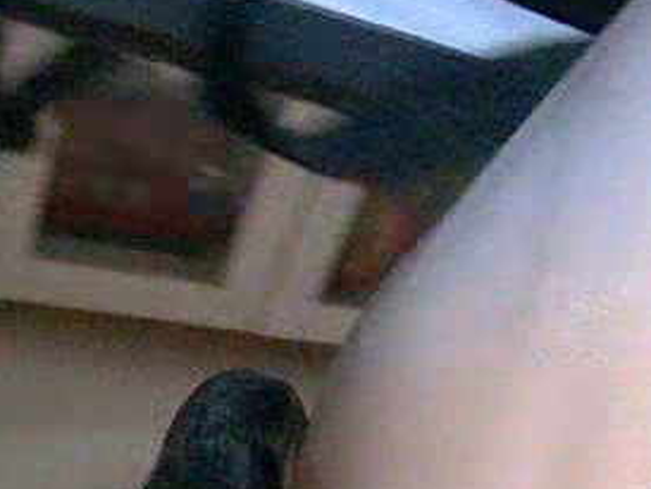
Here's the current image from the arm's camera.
Input: Point (475, 34) or point (566, 449), which one's closer?
Output: Point (566, 449).
Input: Which is nearer to the camera, would you say: point (332, 404) or point (373, 75)?
Output: Point (332, 404).
Input: Tell me the distance from the camera to point (497, 416). [m] Roughly is fine.
Output: 0.06 metres.
Input: Where along the depth axis is point (277, 459), counting from the camera? [m] Roughly is fine.
Output: 0.07 metres.
Input: Estimate depth: point (20, 20). [m] Roughly is fine.
Output: 0.22 metres.
